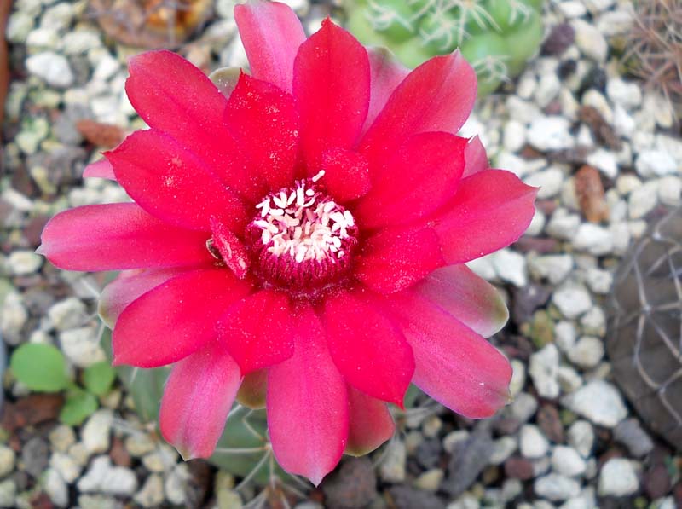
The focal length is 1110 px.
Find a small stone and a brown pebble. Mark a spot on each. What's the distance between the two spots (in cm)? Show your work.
Small stone: at (469, 459), depth ~ 15.2 cm
Brown pebble: at (591, 194), depth ~ 17.0 cm
Offset in the image plane ~ 4.3 cm
Depth offset = 17.0 - 15.2 = 1.8 cm
Total distance = sqrt(offset in the image plane**2 + depth offset**2) = sqrt(4.3**2 + 1.8**2) = 4.7 cm
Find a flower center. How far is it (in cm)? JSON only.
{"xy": [301, 237], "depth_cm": 10.9}
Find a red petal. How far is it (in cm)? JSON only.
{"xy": [308, 404], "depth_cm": 10.3}
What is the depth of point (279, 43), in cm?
11.1
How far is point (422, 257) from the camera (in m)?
0.10
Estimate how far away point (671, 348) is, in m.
0.14
